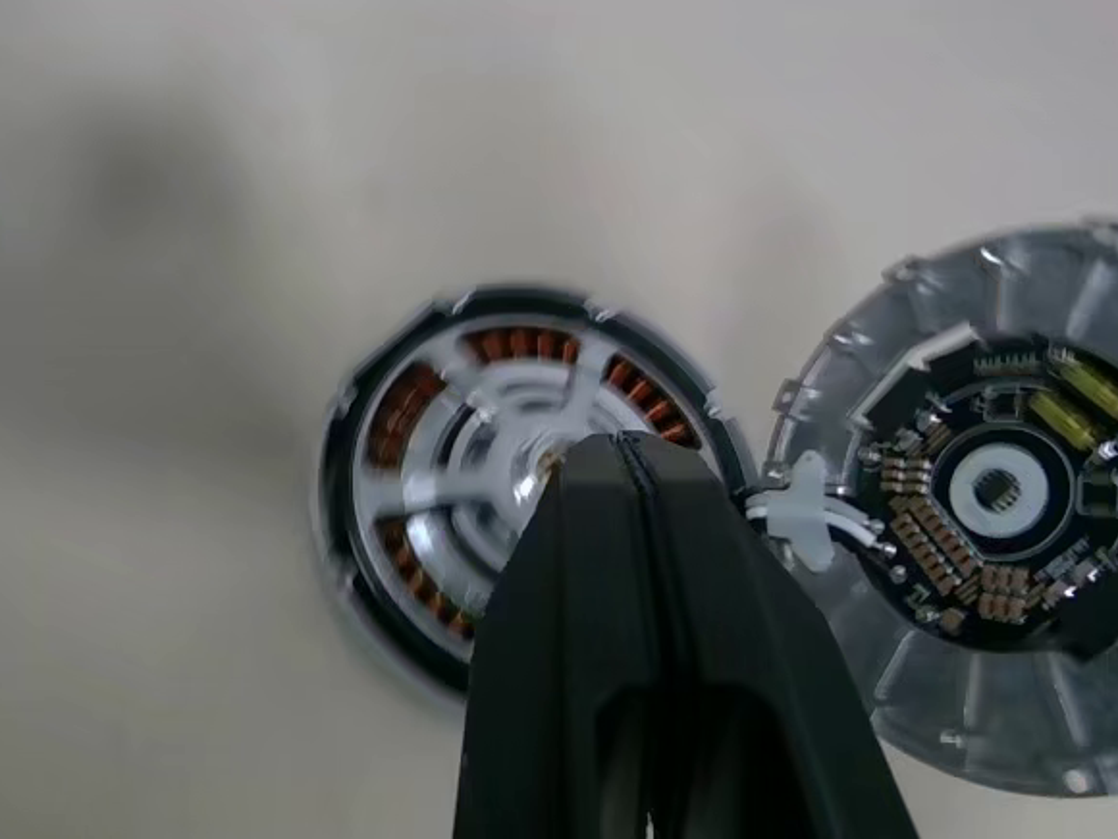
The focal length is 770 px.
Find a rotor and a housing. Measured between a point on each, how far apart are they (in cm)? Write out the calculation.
Rotor: at (479, 473), depth: about 15.4 cm
Housing: at (1005, 704), depth: about 11.8 cm
Offset across the image: about 9.0 cm
Depth offset = 15.4 - 11.8 = 3.6 cm
Total distance = sqrt(offset across the image^2 + depth offset^2) = sqrt(9.0^2 + 3.6^2) = 9.7 cm
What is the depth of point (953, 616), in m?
0.13
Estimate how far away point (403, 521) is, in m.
0.14
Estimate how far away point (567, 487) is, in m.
0.08
